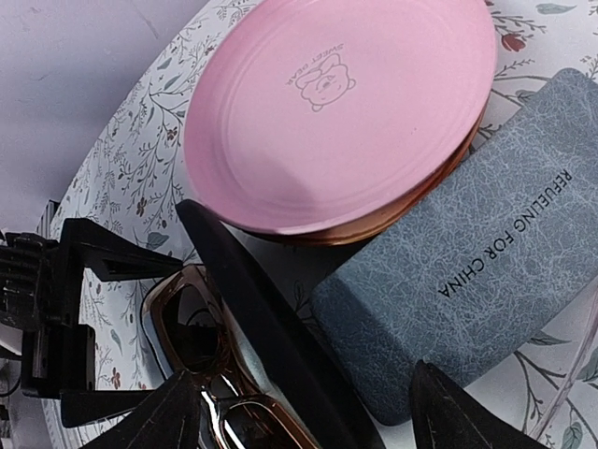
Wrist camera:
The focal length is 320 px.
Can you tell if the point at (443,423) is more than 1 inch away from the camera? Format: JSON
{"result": true}
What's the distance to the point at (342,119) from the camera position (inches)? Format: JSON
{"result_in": 6.5}
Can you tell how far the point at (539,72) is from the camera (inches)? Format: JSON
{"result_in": 5.1}
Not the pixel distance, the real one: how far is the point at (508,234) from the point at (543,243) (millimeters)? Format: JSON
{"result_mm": 13}
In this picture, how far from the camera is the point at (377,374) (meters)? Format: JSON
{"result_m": 0.104}
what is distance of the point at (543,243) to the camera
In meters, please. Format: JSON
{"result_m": 0.087}
